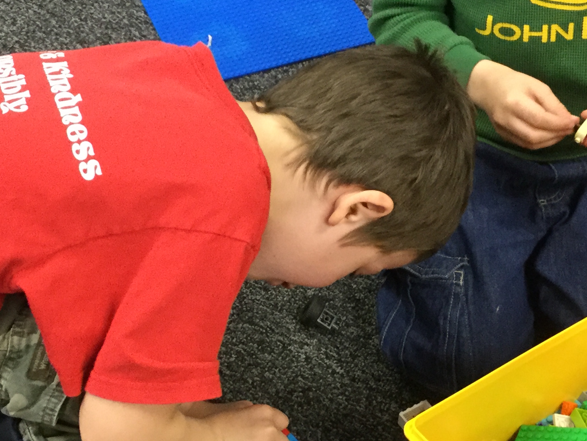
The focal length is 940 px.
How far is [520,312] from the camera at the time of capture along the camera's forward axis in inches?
39.8

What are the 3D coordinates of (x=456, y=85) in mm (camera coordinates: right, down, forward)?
(125, -104, 733)

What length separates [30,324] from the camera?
0.76 m

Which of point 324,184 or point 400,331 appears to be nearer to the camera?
point 324,184

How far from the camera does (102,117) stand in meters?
0.66

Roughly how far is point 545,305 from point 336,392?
0.25m

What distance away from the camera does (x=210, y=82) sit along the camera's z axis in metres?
0.73

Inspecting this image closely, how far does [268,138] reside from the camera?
0.72 m

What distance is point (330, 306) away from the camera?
42.9 inches

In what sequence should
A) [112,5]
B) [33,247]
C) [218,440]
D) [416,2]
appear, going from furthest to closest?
[112,5]
[416,2]
[218,440]
[33,247]

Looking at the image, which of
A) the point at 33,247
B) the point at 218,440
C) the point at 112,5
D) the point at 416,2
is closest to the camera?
the point at 33,247

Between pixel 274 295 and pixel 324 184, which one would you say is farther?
pixel 274 295

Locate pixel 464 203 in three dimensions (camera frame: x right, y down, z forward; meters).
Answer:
(0.14, -0.01, 0.75)

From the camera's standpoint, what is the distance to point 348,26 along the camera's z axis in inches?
54.5

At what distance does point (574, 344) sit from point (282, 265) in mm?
317

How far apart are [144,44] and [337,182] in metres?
0.21

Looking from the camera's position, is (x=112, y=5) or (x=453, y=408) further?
(x=112, y=5)

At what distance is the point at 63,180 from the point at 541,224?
0.57 meters

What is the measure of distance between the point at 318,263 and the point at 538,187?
37 centimetres

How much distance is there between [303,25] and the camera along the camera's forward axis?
4.51 feet

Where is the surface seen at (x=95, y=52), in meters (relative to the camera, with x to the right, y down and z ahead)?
(-0.16, -0.13, 0.75)

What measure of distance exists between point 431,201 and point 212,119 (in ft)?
0.58

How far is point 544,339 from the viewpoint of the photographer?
1.03 metres
